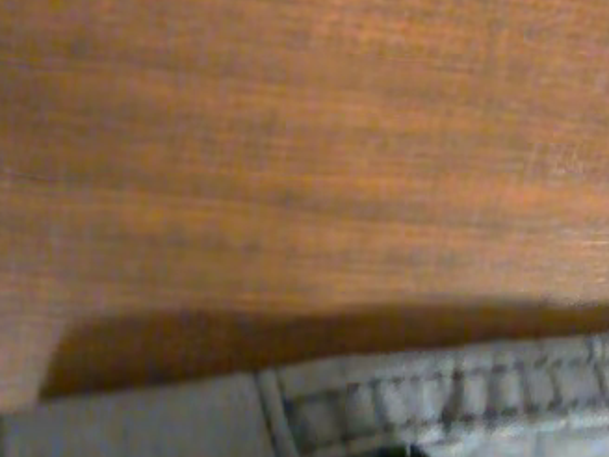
estimated depth of the spot at (277,385) = 0.097 m.
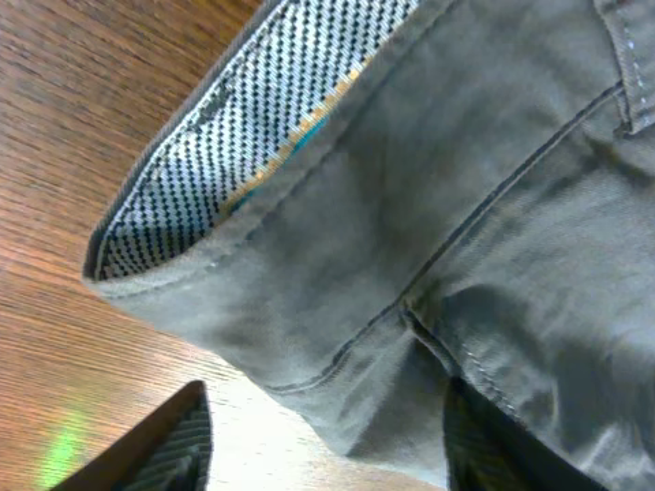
estimated depth of the spot at (116,218) = 0.085 m.
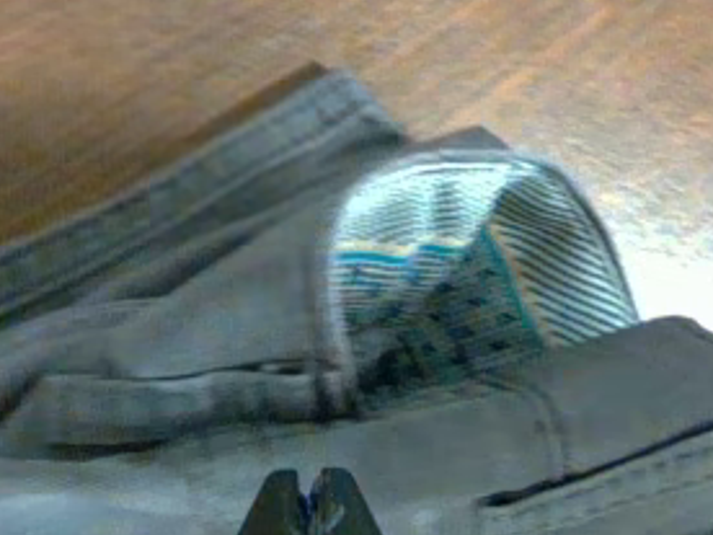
estimated depth of the spot at (569,24) = 0.218 m.
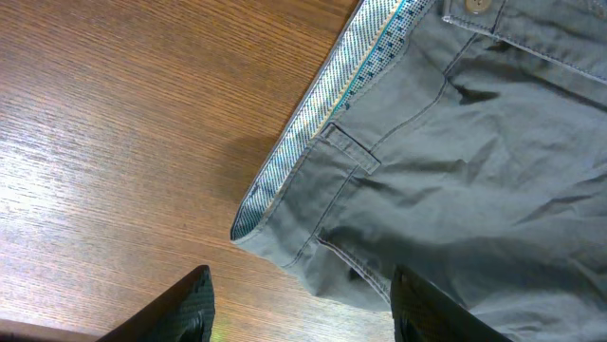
estimated depth of the spot at (316,274) = 0.215 m.
